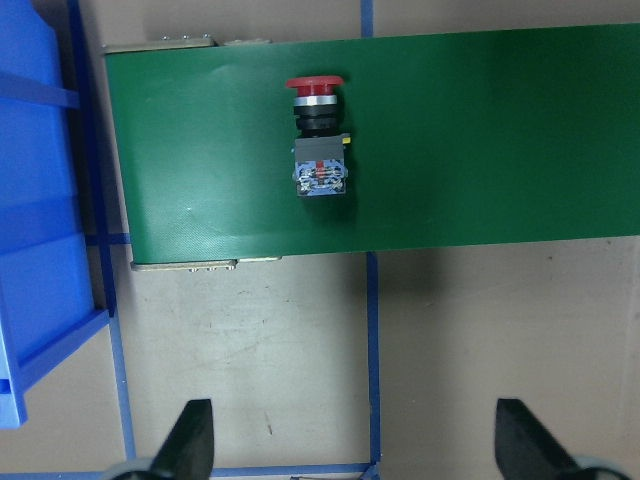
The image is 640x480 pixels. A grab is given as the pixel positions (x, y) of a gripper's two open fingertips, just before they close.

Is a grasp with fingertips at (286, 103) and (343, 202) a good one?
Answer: Yes

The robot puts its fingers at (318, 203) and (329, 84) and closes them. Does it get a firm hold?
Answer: Yes

